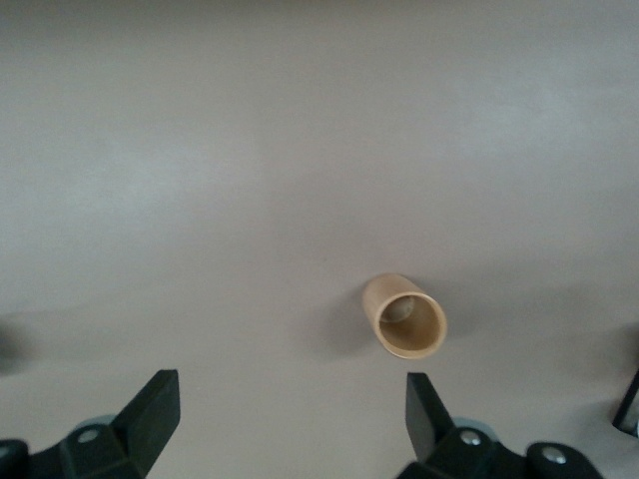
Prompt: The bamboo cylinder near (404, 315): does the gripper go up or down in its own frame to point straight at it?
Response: down

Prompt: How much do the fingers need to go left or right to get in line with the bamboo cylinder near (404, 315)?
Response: right 5.2 in

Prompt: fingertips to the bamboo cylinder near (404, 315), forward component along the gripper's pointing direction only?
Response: ~14.8 in

